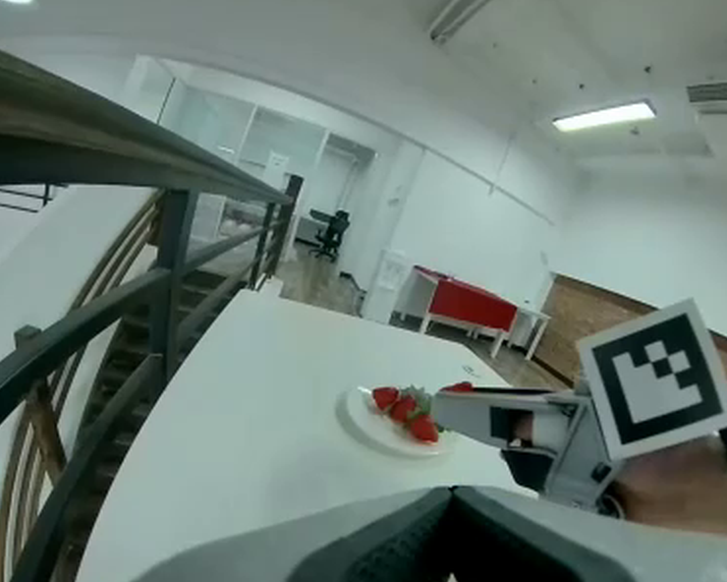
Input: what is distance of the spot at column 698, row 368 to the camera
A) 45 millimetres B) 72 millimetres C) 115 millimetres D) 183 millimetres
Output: B) 72 millimetres
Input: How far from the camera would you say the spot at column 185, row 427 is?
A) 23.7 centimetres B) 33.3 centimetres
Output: A) 23.7 centimetres
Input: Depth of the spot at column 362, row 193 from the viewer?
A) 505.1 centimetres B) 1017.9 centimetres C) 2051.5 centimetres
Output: A) 505.1 centimetres
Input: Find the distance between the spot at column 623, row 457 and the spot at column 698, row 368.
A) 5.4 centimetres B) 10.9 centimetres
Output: A) 5.4 centimetres
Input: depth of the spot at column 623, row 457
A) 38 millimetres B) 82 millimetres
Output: B) 82 millimetres
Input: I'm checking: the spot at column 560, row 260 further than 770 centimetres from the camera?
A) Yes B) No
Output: B) No
